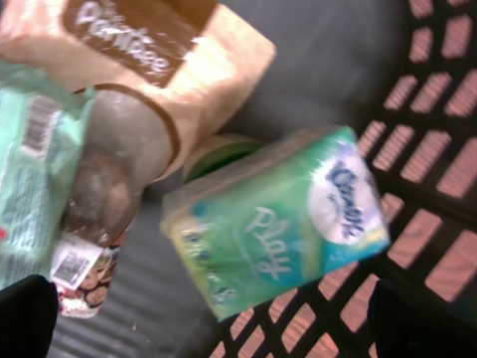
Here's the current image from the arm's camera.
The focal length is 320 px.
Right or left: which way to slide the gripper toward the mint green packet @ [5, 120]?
left
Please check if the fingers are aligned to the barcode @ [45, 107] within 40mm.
No
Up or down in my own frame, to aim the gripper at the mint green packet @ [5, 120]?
up
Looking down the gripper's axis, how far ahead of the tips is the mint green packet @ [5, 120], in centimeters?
7.7
